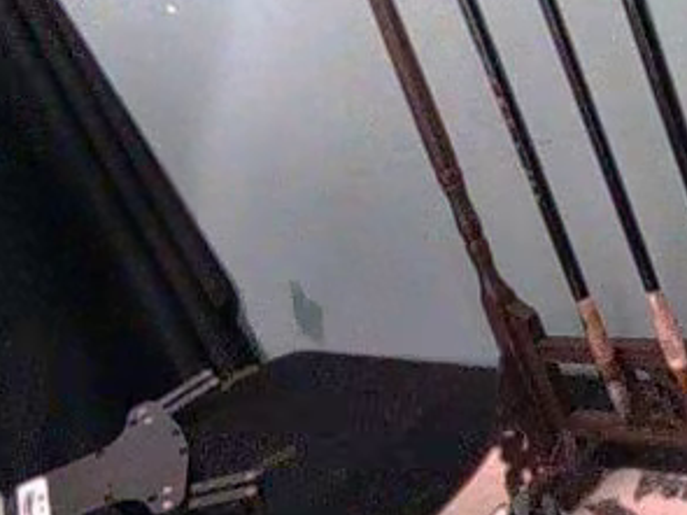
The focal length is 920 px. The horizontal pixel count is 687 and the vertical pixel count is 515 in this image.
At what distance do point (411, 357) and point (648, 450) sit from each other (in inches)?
13.94

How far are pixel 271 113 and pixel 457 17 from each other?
0.925 ft

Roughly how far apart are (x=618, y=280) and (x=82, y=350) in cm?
65.2

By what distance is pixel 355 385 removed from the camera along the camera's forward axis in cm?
85.7

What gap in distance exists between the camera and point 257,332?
1.11 meters

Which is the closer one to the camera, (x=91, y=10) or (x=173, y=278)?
(x=91, y=10)

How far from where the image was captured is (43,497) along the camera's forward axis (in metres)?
0.50

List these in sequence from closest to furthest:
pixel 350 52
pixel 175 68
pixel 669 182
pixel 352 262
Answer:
pixel 669 182
pixel 350 52
pixel 352 262
pixel 175 68

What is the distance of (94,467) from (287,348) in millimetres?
555

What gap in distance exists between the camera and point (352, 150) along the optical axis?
29.85 inches

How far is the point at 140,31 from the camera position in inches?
36.68

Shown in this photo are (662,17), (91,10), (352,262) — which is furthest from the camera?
(91,10)

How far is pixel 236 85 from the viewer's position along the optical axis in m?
0.85

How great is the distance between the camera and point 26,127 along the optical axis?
1025mm

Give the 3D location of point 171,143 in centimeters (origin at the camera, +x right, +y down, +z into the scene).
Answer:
(-17.8, -12.0, 101.4)

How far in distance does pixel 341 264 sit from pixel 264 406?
0.545 feet

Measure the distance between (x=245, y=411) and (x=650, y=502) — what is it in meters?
0.53

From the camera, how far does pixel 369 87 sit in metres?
0.70

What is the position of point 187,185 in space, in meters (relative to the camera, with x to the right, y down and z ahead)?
(-0.165, -0.078, 1.036)

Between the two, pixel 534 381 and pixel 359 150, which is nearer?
pixel 534 381

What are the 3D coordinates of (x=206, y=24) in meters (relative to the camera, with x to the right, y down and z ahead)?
(-0.116, -0.203, 0.833)

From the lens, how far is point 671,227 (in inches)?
20.77

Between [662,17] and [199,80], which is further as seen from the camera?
[199,80]
